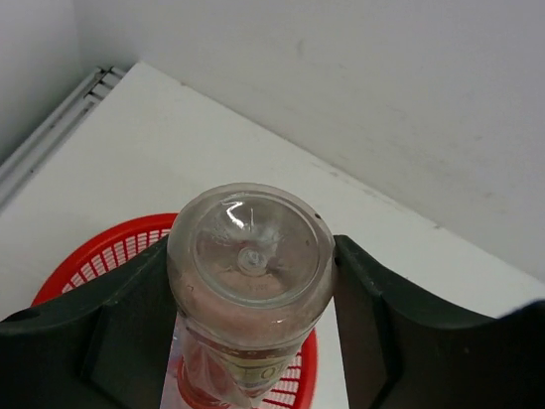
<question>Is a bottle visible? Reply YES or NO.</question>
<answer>YES</answer>
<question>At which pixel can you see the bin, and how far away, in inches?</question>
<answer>x=90, y=255, 14 inches</answer>
